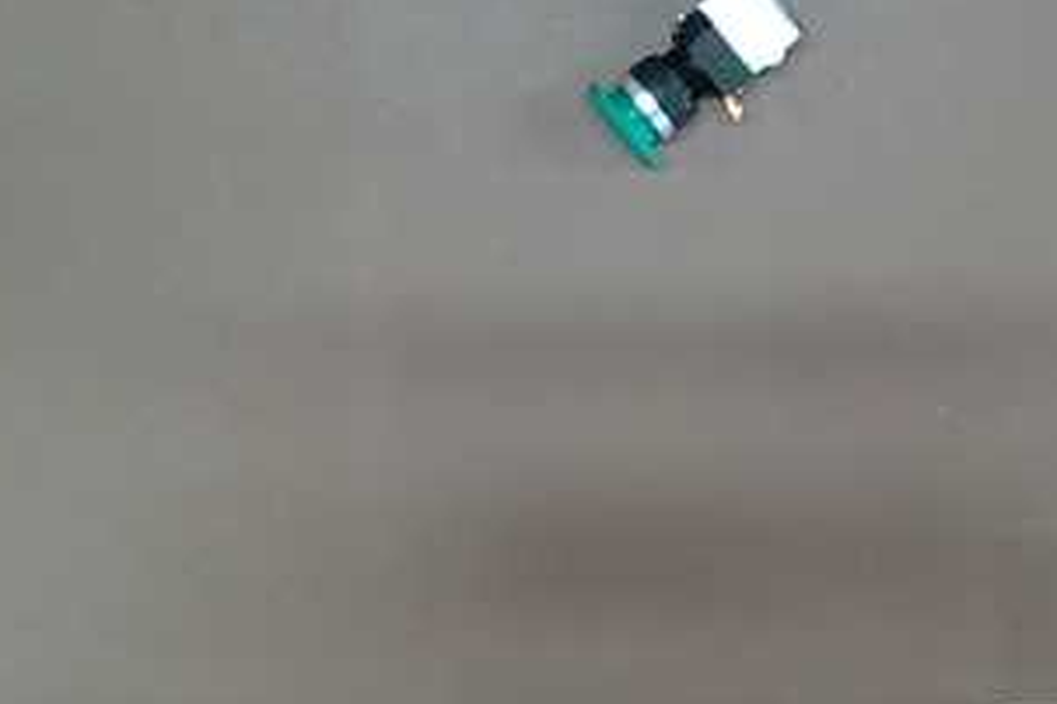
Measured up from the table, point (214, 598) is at 0 centimetres.
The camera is 53 centimetres above the table.
